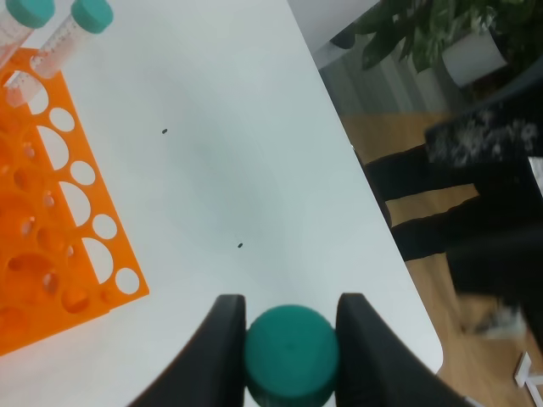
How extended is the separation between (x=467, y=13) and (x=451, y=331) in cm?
159.7

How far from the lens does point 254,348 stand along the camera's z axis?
0.353 feet

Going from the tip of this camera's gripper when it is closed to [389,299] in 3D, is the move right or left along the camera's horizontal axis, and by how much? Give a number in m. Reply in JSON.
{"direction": "right", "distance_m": 0.139}

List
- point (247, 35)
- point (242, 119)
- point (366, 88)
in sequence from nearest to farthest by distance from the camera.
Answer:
point (242, 119) < point (247, 35) < point (366, 88)

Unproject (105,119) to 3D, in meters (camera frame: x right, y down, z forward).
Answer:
(-0.139, -0.070, 0.421)

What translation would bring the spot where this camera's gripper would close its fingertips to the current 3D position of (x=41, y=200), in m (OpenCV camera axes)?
(-0.137, -0.034, 0.172)

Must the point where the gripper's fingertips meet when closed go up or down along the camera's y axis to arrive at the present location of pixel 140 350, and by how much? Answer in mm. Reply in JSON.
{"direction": "down", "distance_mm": 72}

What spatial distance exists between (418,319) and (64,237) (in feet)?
1.703

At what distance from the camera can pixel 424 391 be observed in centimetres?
8.1

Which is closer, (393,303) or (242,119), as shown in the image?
(242,119)

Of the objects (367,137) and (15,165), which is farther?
(367,137)

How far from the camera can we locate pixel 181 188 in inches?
17.88

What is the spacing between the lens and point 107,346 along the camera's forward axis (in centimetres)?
34.9

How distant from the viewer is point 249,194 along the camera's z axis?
0.522m

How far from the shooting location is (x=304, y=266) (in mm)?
547

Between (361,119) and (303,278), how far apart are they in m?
2.224

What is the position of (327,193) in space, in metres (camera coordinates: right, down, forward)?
(0.064, -0.016, 0.639)

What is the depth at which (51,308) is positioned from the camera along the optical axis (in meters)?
0.276

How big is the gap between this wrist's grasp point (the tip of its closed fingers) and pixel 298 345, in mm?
16

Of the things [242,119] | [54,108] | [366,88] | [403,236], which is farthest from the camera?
[366,88]

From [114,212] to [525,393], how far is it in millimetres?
3373

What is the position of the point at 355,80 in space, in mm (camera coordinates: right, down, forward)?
(425, -674, 2770)

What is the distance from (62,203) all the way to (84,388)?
4.62 inches

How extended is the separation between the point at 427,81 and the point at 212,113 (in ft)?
11.434

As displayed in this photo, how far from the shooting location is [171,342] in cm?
38.7

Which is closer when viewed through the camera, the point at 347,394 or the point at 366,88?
the point at 347,394

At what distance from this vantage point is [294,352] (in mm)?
107
